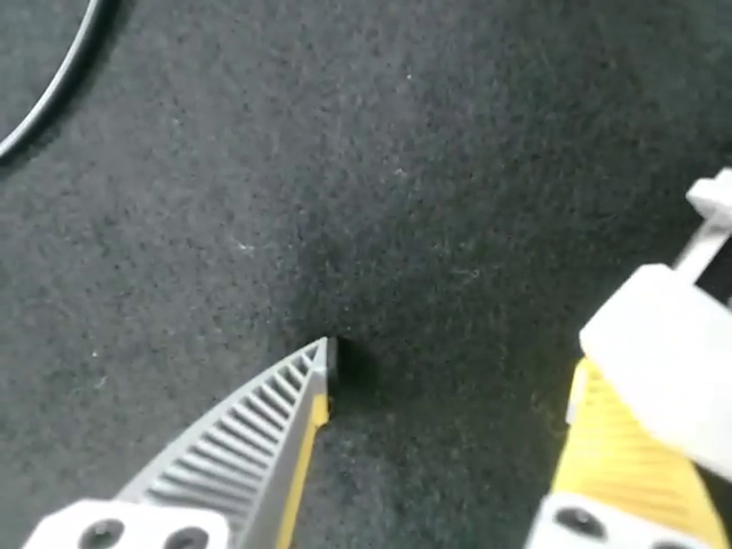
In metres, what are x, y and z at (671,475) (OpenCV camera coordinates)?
(0.048, 0.031, 0.080)

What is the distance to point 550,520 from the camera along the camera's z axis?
6.9 centimetres

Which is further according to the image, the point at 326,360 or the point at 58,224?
the point at 58,224

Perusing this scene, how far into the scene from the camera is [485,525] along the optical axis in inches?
5.51

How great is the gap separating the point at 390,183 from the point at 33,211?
96 millimetres

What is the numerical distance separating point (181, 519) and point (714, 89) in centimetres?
14.0

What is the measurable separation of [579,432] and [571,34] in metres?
0.09

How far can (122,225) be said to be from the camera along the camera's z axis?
13.8 cm

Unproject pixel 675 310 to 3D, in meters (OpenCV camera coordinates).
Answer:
(0.057, 0.007, 0.094)

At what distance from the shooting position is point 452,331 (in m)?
0.13

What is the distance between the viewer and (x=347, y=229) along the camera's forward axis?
13.2 centimetres

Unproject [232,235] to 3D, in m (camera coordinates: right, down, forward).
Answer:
(-0.032, -0.009, 0.135)

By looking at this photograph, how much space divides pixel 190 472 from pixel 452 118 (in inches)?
3.77

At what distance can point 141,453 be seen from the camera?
14.7cm

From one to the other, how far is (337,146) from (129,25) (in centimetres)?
6.0

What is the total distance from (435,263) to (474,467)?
5.5 centimetres

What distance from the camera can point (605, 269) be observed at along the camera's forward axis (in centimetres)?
12.8

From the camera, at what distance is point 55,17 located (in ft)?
0.44

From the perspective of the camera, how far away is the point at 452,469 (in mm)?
138
